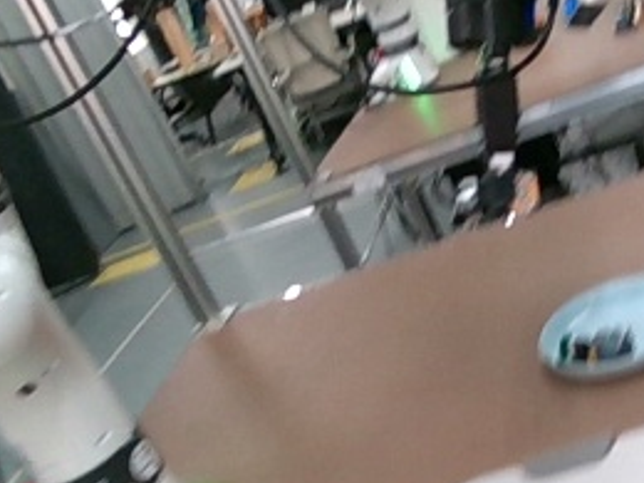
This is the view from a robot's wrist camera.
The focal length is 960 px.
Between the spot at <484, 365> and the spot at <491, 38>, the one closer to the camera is the spot at <491, 38>.
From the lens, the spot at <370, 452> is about 1.066 m away.
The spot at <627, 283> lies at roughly 1.099 m from the camera.
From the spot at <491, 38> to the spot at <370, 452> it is 0.508 m.
